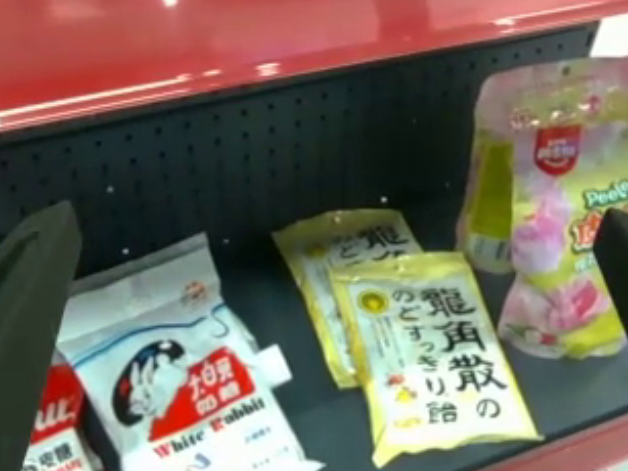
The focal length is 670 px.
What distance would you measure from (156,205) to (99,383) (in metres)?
0.176

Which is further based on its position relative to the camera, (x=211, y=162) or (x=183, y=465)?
(x=211, y=162)

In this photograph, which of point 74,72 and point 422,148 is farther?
point 422,148

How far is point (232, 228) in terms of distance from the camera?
0.654 metres

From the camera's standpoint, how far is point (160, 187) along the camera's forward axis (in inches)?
23.44

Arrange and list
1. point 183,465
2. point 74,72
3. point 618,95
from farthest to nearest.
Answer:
1. point 618,95
2. point 183,465
3. point 74,72

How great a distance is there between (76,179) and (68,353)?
146 mm

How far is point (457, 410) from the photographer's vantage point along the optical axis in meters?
0.523

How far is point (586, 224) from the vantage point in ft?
1.688

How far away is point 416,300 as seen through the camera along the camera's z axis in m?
0.593

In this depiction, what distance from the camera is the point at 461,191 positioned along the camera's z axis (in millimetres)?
733

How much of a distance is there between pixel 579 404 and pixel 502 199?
0.593 ft

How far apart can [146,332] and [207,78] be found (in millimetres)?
386

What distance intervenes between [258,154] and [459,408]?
0.281 metres

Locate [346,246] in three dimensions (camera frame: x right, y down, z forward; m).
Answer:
(0.030, 0.012, 0.647)

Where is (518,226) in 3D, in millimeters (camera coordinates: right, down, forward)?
(154, -6, 514)

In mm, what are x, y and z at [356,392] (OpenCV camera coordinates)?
(35, 129, 551)

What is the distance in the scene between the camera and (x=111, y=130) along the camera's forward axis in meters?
0.544

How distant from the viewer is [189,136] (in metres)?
0.578

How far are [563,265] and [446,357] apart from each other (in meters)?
0.117

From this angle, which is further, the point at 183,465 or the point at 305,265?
the point at 305,265

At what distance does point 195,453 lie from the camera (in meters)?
0.477

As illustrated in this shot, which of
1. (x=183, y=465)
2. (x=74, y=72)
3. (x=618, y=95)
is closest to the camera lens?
(x=74, y=72)
